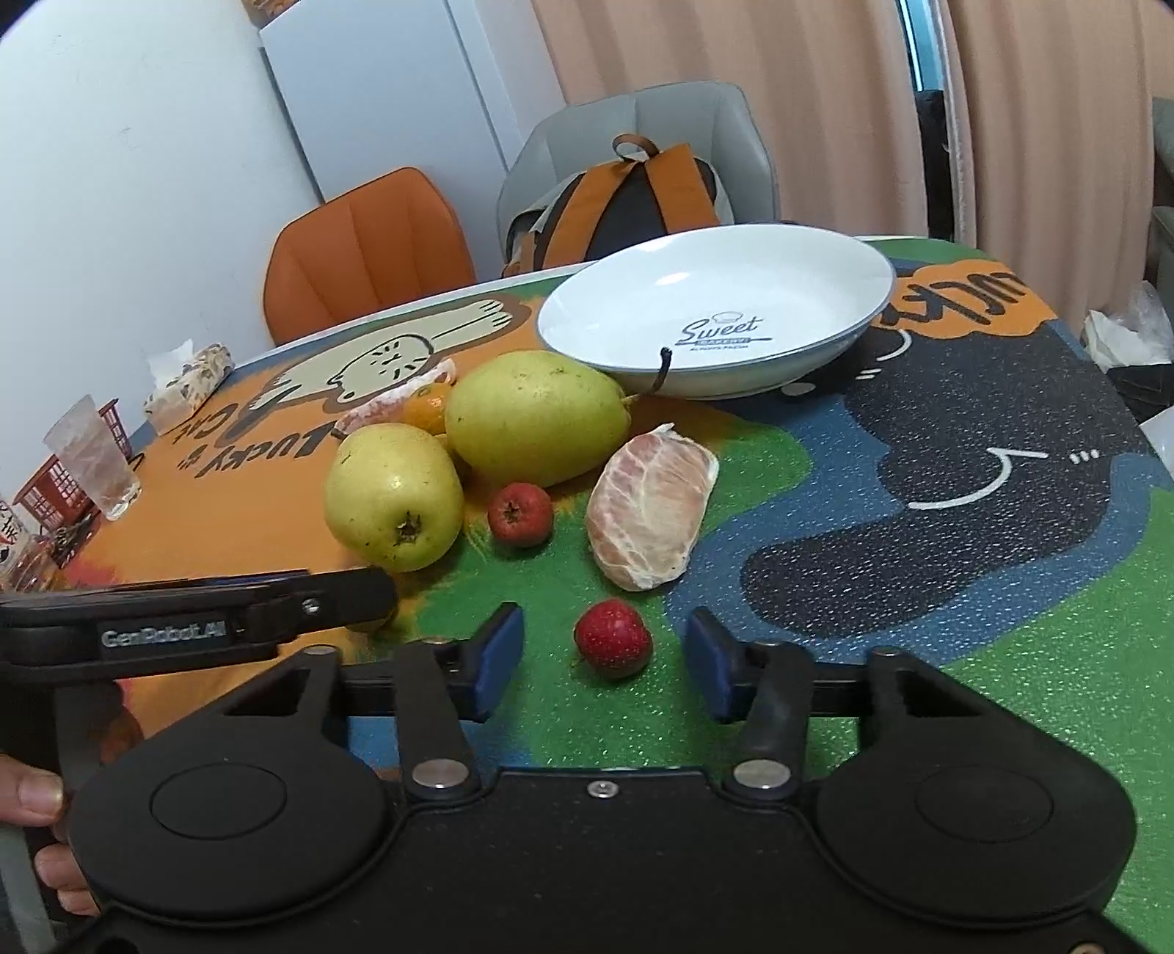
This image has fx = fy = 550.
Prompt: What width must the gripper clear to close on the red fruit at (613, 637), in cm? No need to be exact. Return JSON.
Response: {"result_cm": 2}

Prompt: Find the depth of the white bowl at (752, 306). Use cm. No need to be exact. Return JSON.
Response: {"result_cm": 32}

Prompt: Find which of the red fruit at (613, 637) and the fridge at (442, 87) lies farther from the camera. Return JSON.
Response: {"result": "fridge"}

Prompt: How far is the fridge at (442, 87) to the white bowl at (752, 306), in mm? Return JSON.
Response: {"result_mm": 989}

